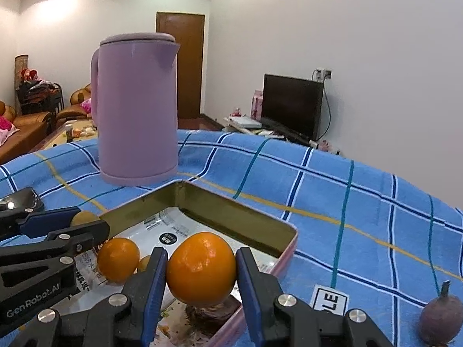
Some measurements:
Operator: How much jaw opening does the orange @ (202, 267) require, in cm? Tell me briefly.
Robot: The orange @ (202, 267): about 3.2 cm.
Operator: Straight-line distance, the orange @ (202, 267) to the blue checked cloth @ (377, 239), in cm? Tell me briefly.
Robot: About 26.8 cm, straight-line.
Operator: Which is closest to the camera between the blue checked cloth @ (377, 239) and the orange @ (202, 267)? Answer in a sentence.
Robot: The nearer one is the orange.
